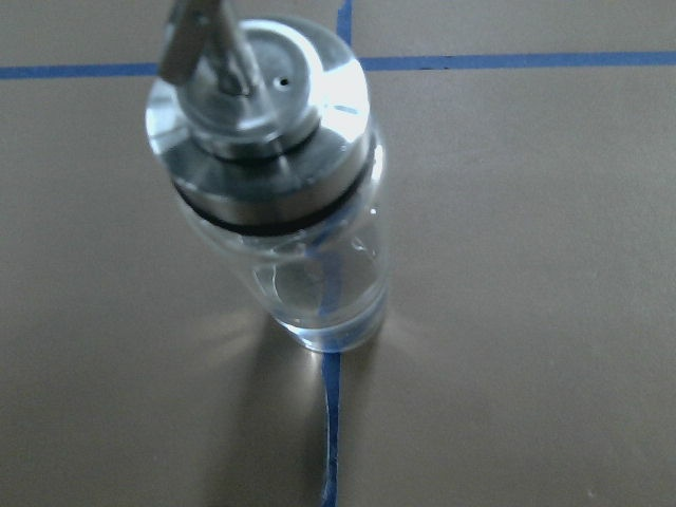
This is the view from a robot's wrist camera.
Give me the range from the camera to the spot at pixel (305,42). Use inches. 4.4 inches
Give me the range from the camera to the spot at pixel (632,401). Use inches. 9.4 inches
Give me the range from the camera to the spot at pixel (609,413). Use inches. 9.4 inches
